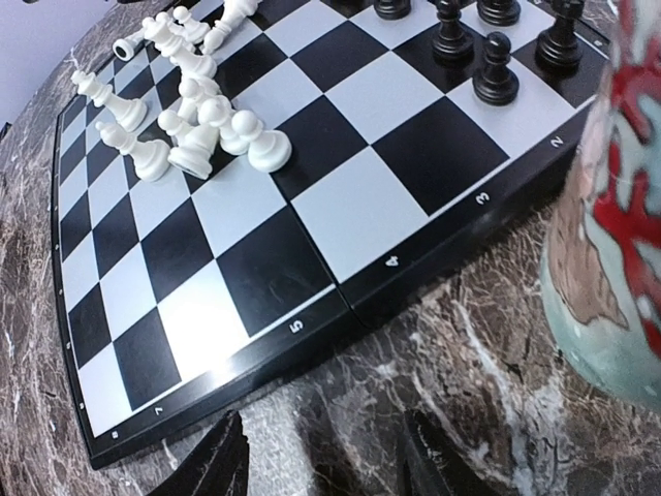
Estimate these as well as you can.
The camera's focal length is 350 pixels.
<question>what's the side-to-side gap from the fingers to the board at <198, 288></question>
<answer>Left: 43 mm.</answer>
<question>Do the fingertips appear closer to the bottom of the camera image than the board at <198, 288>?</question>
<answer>Yes.</answer>
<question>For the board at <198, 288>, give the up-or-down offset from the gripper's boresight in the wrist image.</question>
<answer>Up: 24 mm.</answer>
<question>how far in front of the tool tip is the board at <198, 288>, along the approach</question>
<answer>38 mm.</answer>
